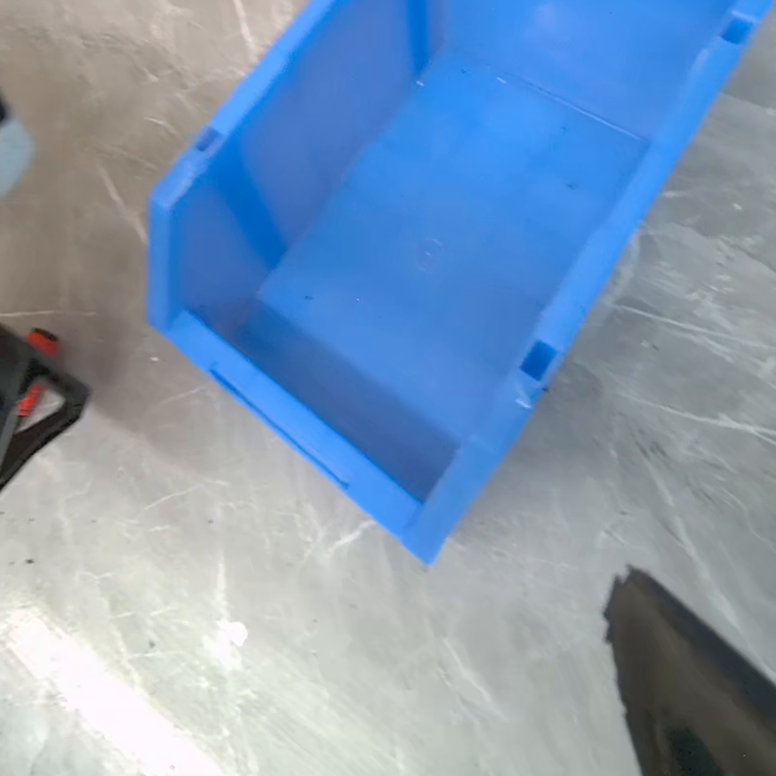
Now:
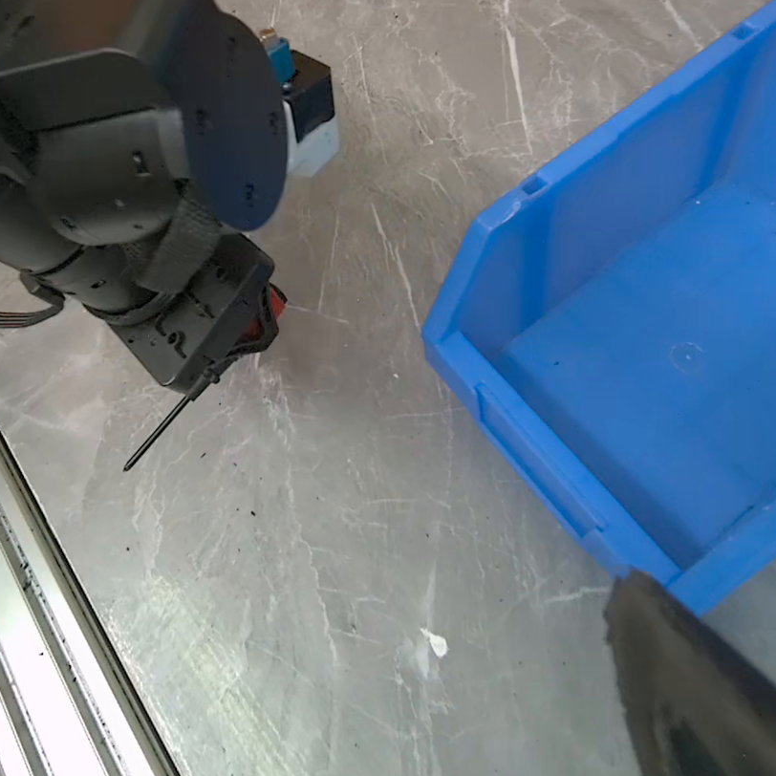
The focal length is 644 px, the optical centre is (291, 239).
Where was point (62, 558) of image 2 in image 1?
out of view
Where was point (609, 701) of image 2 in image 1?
[398, 627]
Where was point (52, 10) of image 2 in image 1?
moved
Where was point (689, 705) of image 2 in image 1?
on the gripper
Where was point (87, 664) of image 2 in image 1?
out of view
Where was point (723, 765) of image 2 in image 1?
on the gripper
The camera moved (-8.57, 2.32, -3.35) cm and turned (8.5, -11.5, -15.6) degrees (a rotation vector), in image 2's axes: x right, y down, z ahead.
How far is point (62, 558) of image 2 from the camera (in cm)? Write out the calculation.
In image 1: out of view, so can't triangulate
Depth by eye ~ 36.2 cm
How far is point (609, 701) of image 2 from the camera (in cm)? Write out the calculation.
In image 1: (398, 627)
Lens distortion: small, but non-square pixels can throw off triangulation
Depth by eye ~ 26.8 cm
